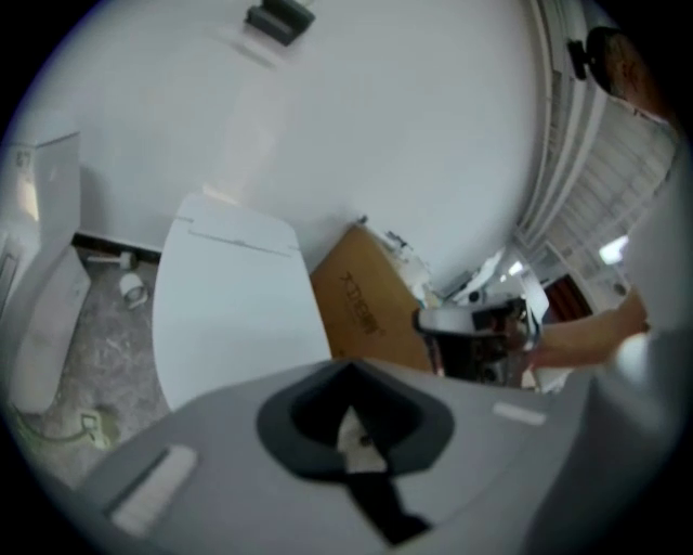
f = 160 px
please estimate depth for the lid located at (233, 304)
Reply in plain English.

Around 29.6 cm.

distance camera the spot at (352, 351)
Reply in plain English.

It's about 74.8 cm away.

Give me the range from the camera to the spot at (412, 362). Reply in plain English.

56.7 cm from the camera.

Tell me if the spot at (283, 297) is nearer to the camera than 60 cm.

Yes.

